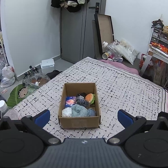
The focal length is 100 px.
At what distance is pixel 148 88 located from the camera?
0.625 m

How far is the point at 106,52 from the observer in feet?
3.321

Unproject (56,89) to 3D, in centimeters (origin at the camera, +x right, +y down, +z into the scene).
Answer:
(-16.2, 3.3, 58.8)

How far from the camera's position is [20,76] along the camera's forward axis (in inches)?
51.73

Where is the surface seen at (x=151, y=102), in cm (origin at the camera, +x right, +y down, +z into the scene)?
(41.4, 11.5, 53.1)

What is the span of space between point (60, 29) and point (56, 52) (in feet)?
1.365

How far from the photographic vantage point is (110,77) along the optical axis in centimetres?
71.0

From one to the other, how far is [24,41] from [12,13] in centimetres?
47.0

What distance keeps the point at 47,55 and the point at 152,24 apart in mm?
1585

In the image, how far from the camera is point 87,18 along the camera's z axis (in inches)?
48.36

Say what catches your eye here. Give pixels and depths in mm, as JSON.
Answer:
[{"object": "bedspread", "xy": [127, 90], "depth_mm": 610}, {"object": "bed", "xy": [120, 87], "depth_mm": 628}, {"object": "door", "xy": [71, 34], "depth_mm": 1510}]

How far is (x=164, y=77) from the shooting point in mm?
856

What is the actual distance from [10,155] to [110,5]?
139.2 cm

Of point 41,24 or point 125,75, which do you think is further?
point 41,24

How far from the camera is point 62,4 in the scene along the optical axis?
43.80 inches

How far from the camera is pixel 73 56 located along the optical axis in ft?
5.632

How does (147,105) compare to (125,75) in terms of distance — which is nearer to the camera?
(147,105)

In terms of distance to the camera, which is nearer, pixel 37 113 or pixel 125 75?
pixel 37 113
